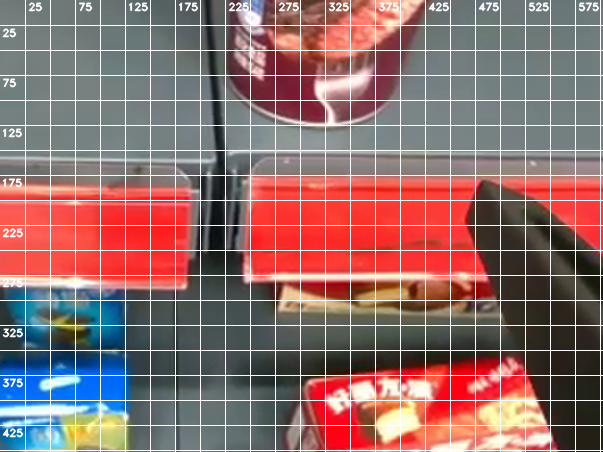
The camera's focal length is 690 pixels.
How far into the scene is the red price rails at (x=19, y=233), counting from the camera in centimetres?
approx. 22.3 centimeters
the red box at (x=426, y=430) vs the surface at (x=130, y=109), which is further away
the red box at (x=426, y=430)
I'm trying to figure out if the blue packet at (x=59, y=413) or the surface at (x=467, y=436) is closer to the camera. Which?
the blue packet at (x=59, y=413)
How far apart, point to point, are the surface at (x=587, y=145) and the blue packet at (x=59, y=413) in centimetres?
approx. 35.4 centimeters
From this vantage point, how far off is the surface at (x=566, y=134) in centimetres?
approx. 26.3 centimeters
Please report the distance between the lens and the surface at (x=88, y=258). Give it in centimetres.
approx. 23.3 centimeters
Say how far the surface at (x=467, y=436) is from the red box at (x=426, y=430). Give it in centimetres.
approx. 3.2 centimeters
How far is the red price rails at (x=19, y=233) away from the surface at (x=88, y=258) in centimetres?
approx. 2.6 centimeters
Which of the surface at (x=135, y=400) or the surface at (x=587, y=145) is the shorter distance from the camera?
the surface at (x=587, y=145)
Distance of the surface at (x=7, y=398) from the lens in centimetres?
approx. 44.1 centimeters
